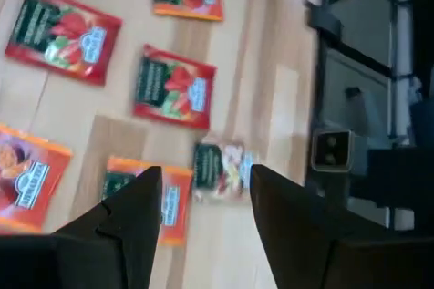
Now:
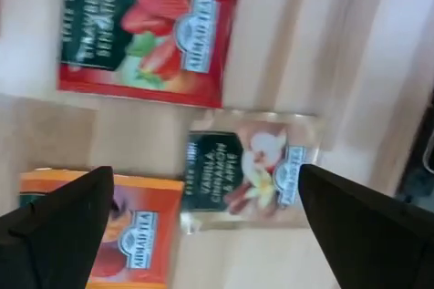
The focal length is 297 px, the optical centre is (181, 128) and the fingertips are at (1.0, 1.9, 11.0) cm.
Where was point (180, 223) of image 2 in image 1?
[191, 197]
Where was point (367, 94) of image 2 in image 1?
[278, 128]
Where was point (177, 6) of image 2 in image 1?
[188, 81]
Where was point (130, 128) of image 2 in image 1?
[165, 138]
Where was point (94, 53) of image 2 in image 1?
[150, 98]
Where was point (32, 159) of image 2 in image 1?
[112, 152]
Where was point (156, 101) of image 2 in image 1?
[178, 125]
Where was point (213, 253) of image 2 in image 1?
[210, 220]
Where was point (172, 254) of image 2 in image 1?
[187, 218]
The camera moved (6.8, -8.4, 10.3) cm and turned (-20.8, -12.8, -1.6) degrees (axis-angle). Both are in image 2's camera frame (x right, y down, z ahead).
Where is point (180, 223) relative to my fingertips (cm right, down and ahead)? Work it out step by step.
Match in image 1: (191, 197)
Lens distortion: small
With the camera's turn undone = (191, 197) rotated by (20.8, 12.8, 1.6) degrees = (259, 89)
Parallax in y = 89 - 223 = -134 px
Pixels from centre = 89 - 128 = -39 px
Depth = (focal length · move down - pixels from centre · move ahead) / parallax = (297 · (-8.4) - (-39) · 10.3) / (-134) = (-2494.8 - (-401.7)) / (-134) = -2093.1 / (-134) = 15.6 cm
Right of the camera = (x - centre x) · depth / focal length = (180 - 181) · 15.6 / 297 = -0.1 cm
Down from the camera = (y - centre y) · depth / focal length = (223 - 128) · 15.6 / 297 = 5.0 cm
From the fingertips = (right, down, depth) - fingertips = (-0.1, 5.0, 15.6) - (1.0, 1.9, 11.0) = (-1.1, 3.1, 4.6) cm
Between the fingers? no
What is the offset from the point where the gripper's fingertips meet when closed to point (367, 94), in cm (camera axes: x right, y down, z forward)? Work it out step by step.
Match in image 1: (278, 128)
Lens distortion: small
With the camera's turn undone = (278, 128) rotated by (20.8, 12.8, 1.6) degrees = (372, 13)
Parallax in y = 13 - 94 = -81 px
Pixels from centre = 13 - 128 = -115 px
Depth = (focal length · move down - pixels from centre · move ahead) / parallax = (297 · (-8.4) - (-115) · 10.3) / (-81) = (-2494.8 - (-1184.5)) / (-81) = -1310.3 / (-81) = 16.2 cm
Right of the camera ≈ 10.3 cm
Down from the camera ≈ -1.9 cm
From the fingertips = (right, down, depth) - fingertips = (10.3, -1.9, 16.2) - (1.0, 1.9, 11.0) = (9.3, -3.8, 5.2) cm
Between the fingers? no
